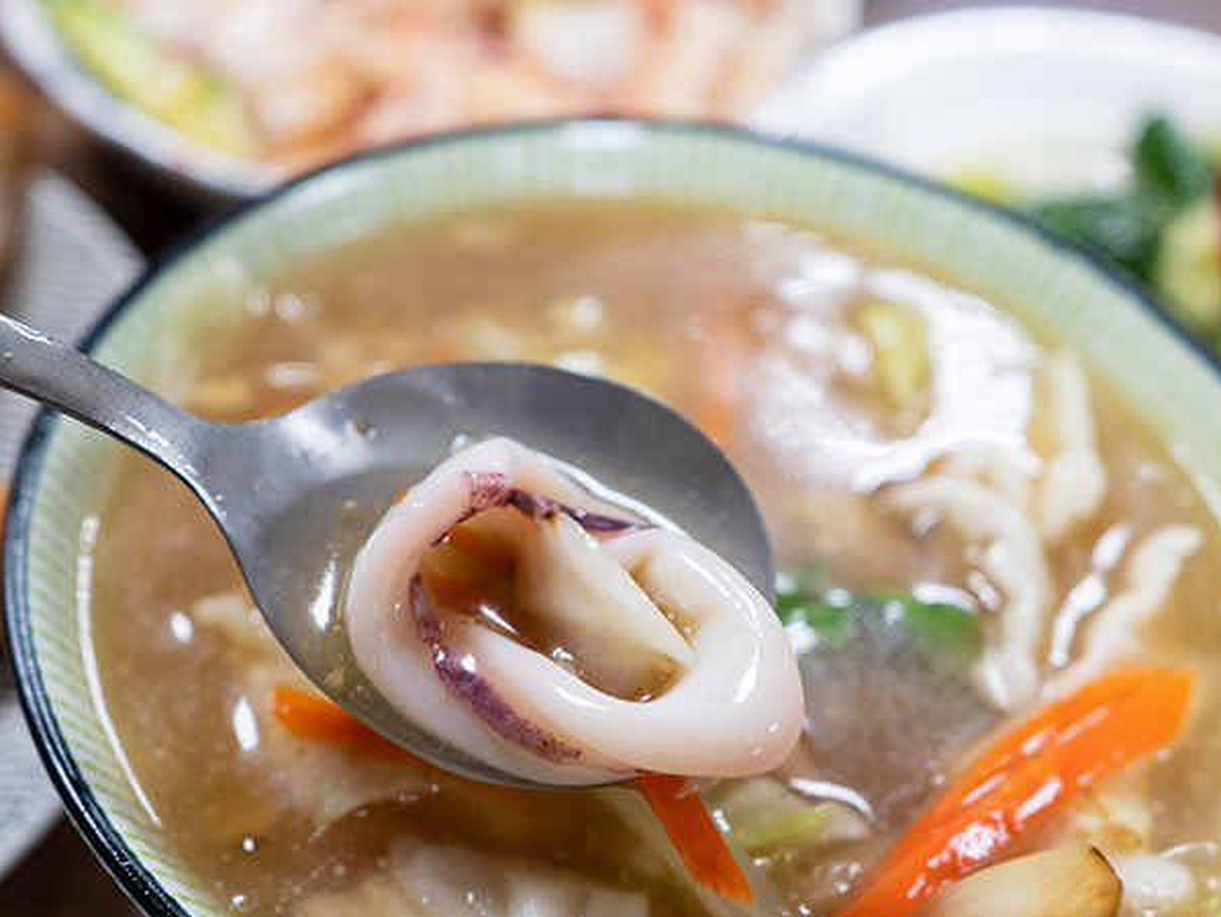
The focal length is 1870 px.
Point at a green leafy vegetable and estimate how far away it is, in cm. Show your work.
Position in the image: (874, 611)
Endpoints: (776, 599), (981, 638)
Size in pixels = √((981 − 776)² + (638 − 599)²) = 209 px
Real size ≈ 2.3 cm
Distance = focal length × real size / size in pixels = 1870 × 2.3 / 209 = 20.6 cm
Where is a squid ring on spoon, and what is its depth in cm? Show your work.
Position in the image: (566, 632)
Endpoints: (362, 550), (799, 726)
Size in pixels = √((799 − 362)² + (726 − 550)²) = 471 px
Real size ≈ 4.6 cm
Distance = focal length × real size / size in pixels = 1870 × 4.6 / 471 = 18.3 cm
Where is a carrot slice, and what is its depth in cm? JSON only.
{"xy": [1013, 793], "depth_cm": 19.5}
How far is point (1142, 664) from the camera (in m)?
0.211
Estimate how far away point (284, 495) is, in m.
0.195
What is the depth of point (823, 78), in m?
0.347
